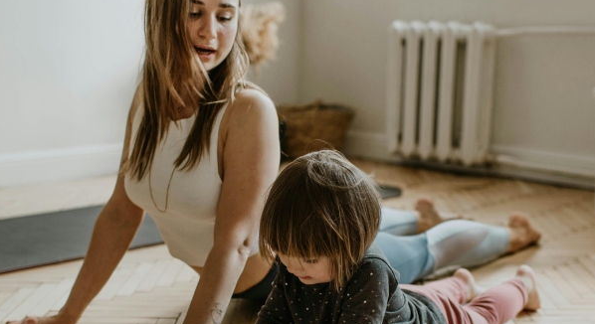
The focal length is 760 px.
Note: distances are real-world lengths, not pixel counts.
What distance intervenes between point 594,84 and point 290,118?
5.23 feet

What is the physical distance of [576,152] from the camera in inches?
143

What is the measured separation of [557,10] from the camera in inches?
141

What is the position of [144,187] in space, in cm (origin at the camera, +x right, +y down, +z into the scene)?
(-34, 6, 168)

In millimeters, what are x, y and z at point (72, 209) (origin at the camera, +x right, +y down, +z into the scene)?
(-923, 194, 3119)

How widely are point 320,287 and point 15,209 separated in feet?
6.97

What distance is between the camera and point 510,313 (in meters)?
1.85

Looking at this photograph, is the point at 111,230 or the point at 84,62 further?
the point at 84,62

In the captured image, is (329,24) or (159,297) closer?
(159,297)

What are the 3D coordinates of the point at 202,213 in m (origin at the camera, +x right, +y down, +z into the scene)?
(-0.21, 0.11, 1.67)

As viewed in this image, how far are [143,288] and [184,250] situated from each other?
49cm

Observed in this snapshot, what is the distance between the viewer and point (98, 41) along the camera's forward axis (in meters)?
3.86

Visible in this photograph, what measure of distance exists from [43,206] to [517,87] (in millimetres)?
2326

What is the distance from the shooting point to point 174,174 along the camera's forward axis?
164 cm

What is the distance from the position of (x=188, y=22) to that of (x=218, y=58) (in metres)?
0.10

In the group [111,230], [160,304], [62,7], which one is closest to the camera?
[111,230]

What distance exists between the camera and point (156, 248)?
8.68 ft

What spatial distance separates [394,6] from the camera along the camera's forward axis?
424 centimetres

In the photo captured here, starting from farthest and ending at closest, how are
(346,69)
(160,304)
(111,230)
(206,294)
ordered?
(346,69), (160,304), (111,230), (206,294)

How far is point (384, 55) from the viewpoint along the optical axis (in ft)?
14.2

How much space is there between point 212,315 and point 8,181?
95.8 inches

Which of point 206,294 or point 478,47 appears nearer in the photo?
point 206,294

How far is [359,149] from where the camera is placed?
459 centimetres
